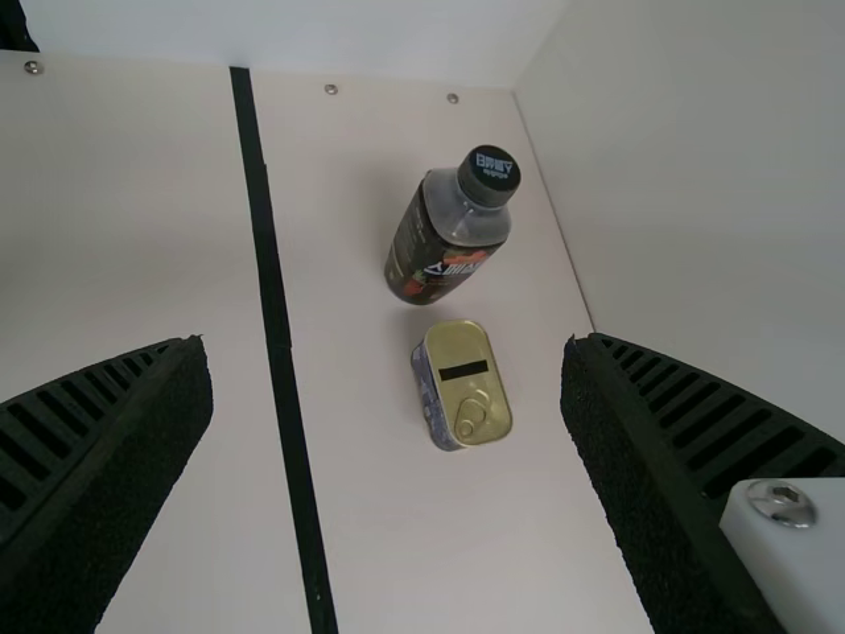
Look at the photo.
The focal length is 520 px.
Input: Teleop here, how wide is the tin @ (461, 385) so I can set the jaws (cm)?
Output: My estimate is 6.5 centimetres.
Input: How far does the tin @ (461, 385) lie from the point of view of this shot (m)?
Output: Depth: 0.409 metres.
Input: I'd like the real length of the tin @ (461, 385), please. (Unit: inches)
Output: It's about 3.9 inches long.
